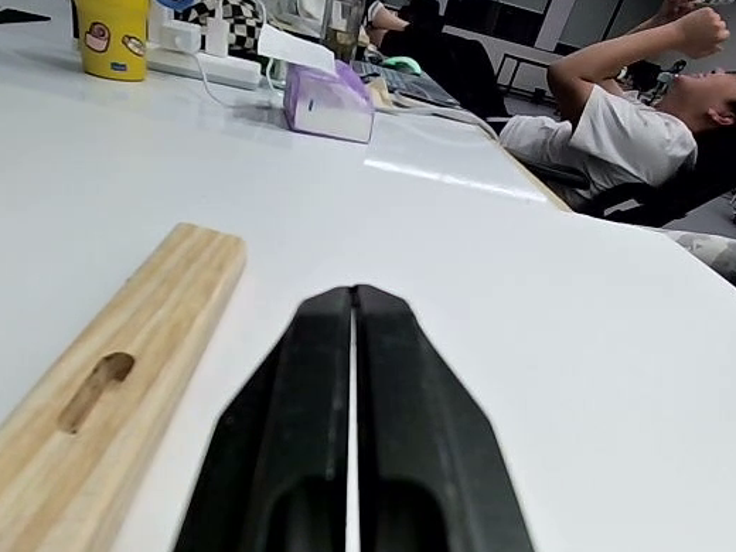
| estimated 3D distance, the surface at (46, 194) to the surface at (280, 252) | 141 millimeters |
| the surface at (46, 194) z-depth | 242 millimeters |
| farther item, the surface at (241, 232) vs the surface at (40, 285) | The surface at (241, 232) |
